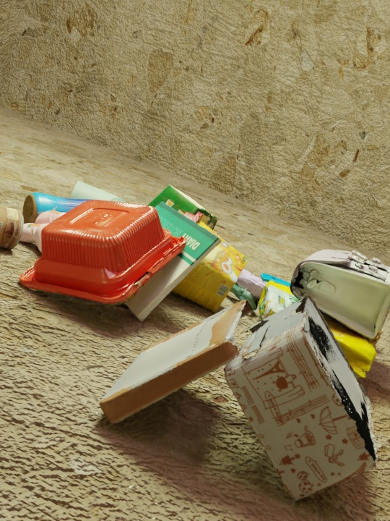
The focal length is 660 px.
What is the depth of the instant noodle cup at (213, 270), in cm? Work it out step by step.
Opposite edges: (236, 248), (193, 302)
Real span parallel to the image plane ~ 10.6 cm
Apparent span = sqrt((236 - 193)**2 + (302 - 248)**2) = 69 px
Distance from the camera = focal length * real span / apparent span = 660 * 10.6 / 69 = 101.4 cm
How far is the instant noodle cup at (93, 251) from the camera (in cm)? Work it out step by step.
Opposite edges: (38, 228), (177, 255)
Real span parallel to the image plane ~ 18.1 cm
Apparent span = sqrt((177 - 38)**2 + (255 - 228)**2) = 142 px
Distance from the camera = focal length * real span / apparent span = 660 * 18.1 / 142 = 84.1 cm
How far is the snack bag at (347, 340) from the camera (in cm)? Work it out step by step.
Opposite edges: (260, 294), (373, 362)
Real span parallel to the image plane ~ 19.3 cm
Apparent span = sqrt((373 - 260)**2 + (362 - 294)**2) = 132 px
Distance from the camera = focal length * real span / apparent span = 660 * 19.3 / 132 = 96.5 cm
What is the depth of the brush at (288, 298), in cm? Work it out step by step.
Opposite edges: (262, 292), (374, 352)
Real span parallel to the image plane ~ 21.7 cm
Apparent span = sqrt((374 - 262)**2 + (352 - 292)**2) = 127 px
Distance from the camera = focal length * real span / apparent span = 660 * 21.7 / 127 = 112.8 cm
